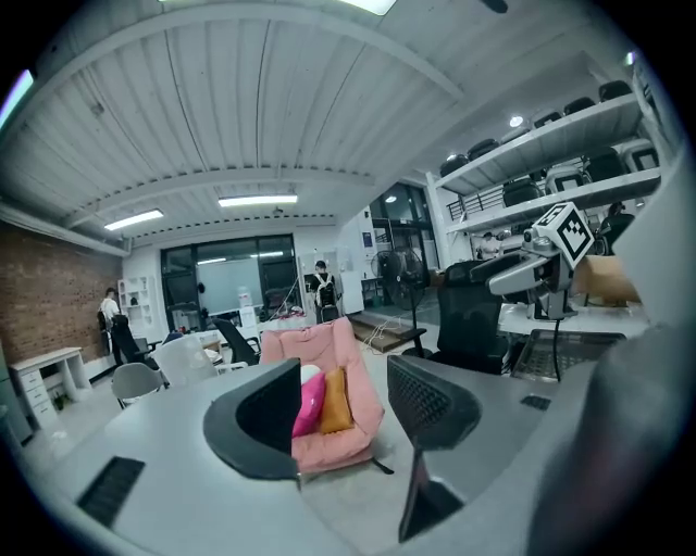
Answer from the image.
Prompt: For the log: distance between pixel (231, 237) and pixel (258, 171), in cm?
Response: 226 cm

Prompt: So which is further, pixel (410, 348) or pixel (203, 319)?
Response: pixel (203, 319)

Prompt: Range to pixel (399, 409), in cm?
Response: 8 cm

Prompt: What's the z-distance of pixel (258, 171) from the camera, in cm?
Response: 192 cm

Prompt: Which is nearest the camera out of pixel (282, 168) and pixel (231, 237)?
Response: pixel (282, 168)

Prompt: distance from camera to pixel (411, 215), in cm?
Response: 599 cm

